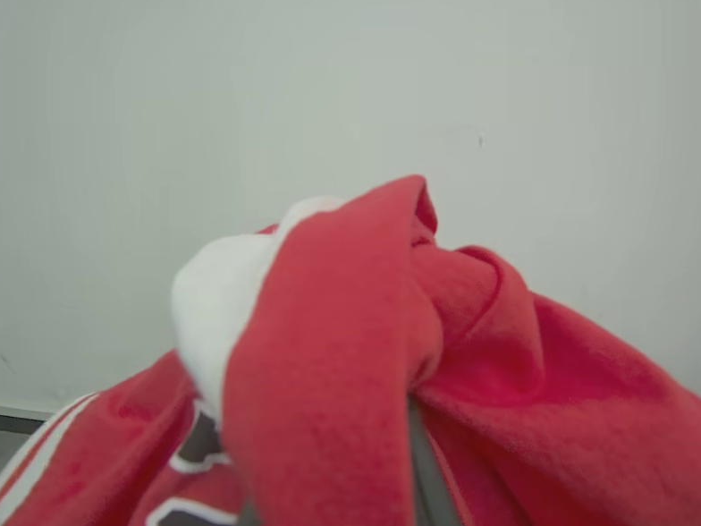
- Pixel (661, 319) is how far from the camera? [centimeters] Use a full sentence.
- The range from the camera to pixel (661, 319) is 61.9 centimeters.
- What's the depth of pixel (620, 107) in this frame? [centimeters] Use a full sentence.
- Pixel (620, 107) is at a depth of 55.8 centimeters.
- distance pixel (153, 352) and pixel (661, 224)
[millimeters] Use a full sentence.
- The distance of pixel (153, 352) from pixel (661, 224) is about 827 millimeters.
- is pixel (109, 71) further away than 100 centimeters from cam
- no
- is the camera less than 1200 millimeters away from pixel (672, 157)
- yes
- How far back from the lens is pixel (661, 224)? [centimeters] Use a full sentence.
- The estimated depth of pixel (661, 224) from the camera is 58.5 centimeters.
